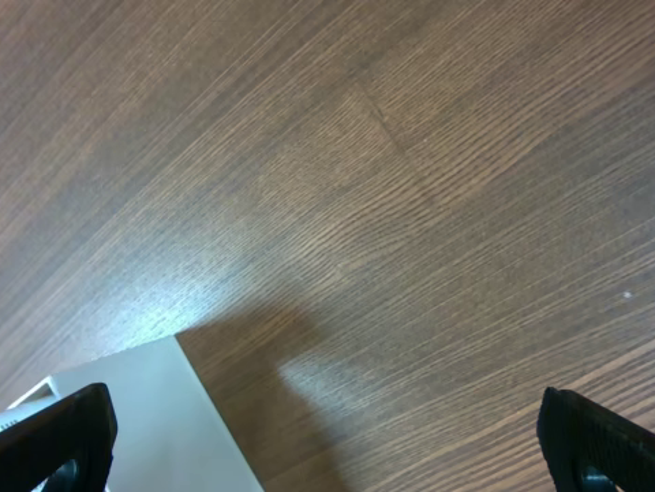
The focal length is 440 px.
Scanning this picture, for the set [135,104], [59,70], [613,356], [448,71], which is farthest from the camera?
[59,70]

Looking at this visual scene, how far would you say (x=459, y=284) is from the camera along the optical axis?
0.266m

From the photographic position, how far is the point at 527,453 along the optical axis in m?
0.256

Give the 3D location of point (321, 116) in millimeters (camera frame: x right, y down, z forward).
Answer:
(-4, -85, 293)

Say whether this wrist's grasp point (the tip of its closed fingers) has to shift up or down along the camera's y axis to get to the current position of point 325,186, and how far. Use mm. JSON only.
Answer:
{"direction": "up", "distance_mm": 74}

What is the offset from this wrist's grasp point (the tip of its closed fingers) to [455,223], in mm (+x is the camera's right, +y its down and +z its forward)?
(75, -48, 171)

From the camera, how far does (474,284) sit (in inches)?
10.36

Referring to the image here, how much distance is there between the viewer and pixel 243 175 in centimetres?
31.4

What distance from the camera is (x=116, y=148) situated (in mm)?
353

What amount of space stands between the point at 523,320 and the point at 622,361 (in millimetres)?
55

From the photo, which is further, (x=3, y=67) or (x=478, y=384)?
(x=3, y=67)

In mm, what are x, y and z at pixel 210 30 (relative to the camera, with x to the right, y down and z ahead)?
(-84, -155, 320)

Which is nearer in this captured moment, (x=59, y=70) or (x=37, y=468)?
(x=37, y=468)

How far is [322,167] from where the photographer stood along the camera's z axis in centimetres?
29.3

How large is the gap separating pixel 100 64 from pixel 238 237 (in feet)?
0.610

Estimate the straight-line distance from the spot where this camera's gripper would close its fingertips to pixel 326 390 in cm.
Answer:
21.3

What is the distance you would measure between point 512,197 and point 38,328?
0.397 meters

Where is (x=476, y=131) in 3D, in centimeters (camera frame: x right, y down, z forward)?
(8.9, -6.7, 26.0)

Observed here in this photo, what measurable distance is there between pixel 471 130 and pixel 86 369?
0.885 ft

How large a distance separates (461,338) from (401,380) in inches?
1.86

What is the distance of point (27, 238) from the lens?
0.391 meters

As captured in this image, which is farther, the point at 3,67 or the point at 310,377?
the point at 3,67

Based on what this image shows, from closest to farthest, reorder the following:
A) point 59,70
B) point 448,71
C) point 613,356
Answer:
point 613,356 < point 448,71 < point 59,70

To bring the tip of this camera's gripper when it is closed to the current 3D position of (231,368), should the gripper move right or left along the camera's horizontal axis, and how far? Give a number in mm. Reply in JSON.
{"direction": "left", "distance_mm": 72}

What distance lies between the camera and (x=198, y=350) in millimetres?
333

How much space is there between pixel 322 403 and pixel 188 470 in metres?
0.093

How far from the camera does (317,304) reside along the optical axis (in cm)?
29.8
